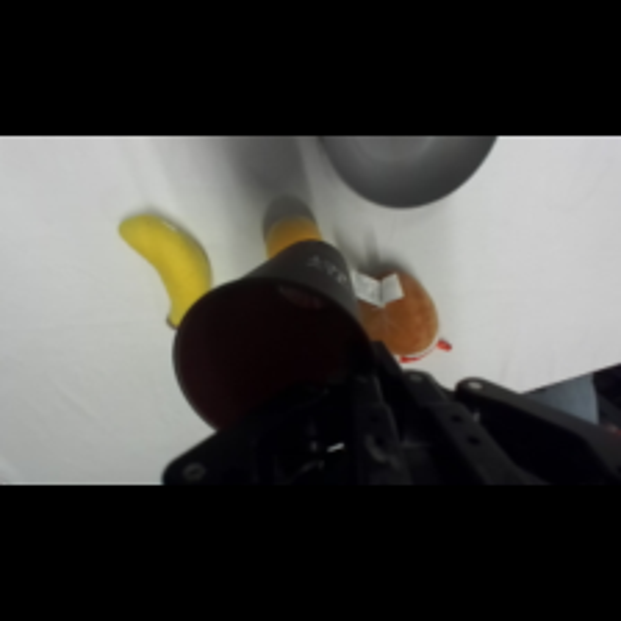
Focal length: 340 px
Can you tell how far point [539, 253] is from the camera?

44.7 cm.

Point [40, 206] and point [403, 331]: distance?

42.8 cm.

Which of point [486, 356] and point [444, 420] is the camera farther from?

Point [486, 356].

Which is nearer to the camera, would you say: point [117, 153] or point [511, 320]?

Point [117, 153].

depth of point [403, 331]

38.4 cm.

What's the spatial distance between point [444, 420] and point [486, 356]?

48.2 cm.

